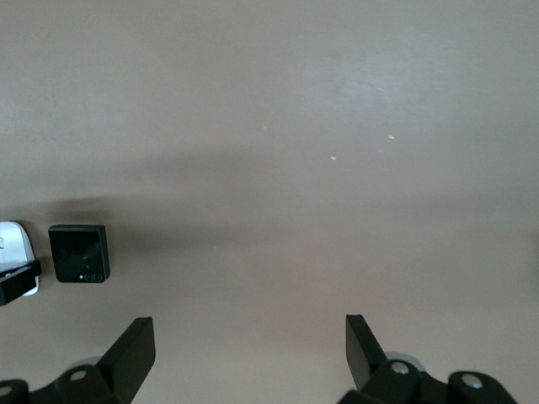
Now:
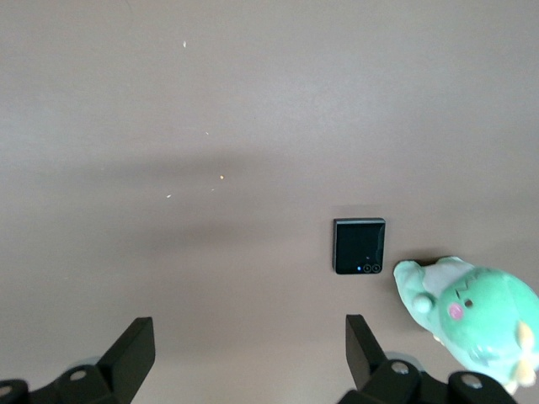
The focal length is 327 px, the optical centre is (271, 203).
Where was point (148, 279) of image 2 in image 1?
[303, 246]
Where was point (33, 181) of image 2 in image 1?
[190, 142]
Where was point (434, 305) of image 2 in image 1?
out of view
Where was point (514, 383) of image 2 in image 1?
out of view
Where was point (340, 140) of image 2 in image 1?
[520, 95]
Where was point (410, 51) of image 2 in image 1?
out of view
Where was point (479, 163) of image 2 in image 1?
out of view
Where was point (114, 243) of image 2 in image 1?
[270, 209]
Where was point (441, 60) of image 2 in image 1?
out of view
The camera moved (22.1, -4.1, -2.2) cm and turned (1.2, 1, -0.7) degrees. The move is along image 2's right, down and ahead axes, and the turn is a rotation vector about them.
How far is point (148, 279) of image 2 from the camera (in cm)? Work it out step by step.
Match in image 1: (303, 246)
Lens distortion: small
Without the rotation = (303, 246) rotated by (-1.2, -1, 0.7) degrees = (297, 253)
Parallax in x = 297 - 148 = 149 px
Pixels from centre = 297 - 271 = 26 px
Depth = (focal length * move right - pixels from centre * move ahead) / parallax = (327 * 22.1 - 26 * (-2.2)) / 149 = (7226.7 - (-57.2)) / 149 = 7283.9 / 149 = 48.9 cm
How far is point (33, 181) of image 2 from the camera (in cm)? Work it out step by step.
Match in image 1: (190, 142)
Lens distortion: small
Without the rotation = (190, 142) rotated by (-1.2, -1, 0.7) degrees = (185, 148)
Parallax in x = 185 - 33 = 152 px
Pixels from centre = 185 - 271 = -86 px
Depth = (focal length * move right - pixels from centre * move ahead) / parallax = (327 * 22.1 - (-86) * (-2.2)) / 152 = (7226.7 - 189.2) / 152 = 7037.5 / 152 = 46.3 cm
